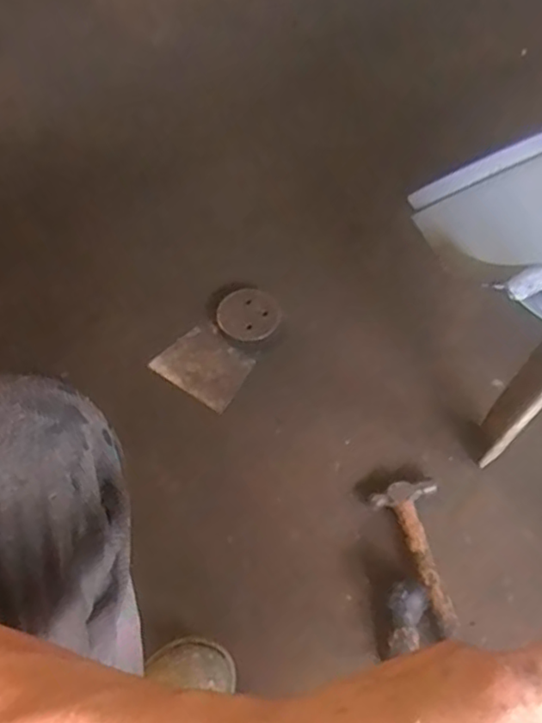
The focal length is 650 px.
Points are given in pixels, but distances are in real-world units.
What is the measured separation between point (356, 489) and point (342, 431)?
0.077m

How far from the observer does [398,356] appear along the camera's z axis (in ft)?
2.801

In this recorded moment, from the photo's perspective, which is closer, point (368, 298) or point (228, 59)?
point (368, 298)

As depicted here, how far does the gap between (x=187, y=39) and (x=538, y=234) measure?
40.57 inches

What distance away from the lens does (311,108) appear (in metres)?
1.100

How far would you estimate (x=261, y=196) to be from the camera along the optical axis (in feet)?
3.268

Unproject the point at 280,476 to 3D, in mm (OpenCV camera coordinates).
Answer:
(10, 134, 756)

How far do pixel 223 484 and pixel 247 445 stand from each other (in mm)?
56

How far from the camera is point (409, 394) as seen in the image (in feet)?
2.698

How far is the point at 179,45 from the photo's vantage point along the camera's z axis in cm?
119.0

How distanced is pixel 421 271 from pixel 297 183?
24.5cm

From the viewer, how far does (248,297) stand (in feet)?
2.863

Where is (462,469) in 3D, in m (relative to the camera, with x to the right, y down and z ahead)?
(0.221, 0.125, 0.757)

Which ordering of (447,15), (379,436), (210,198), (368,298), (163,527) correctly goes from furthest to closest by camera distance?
(447,15) > (210,198) > (368,298) > (379,436) > (163,527)

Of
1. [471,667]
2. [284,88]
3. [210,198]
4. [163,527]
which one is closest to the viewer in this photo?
[471,667]

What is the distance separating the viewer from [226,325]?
2.822ft

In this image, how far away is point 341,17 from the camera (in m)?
1.242

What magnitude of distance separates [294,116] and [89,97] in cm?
36.5

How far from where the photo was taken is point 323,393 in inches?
32.21

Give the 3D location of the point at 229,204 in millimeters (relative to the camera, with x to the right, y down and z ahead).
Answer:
(-63, -235, 986)

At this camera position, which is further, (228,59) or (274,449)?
(228,59)

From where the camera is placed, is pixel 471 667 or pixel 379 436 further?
pixel 379 436

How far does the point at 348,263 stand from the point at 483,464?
33.6 cm
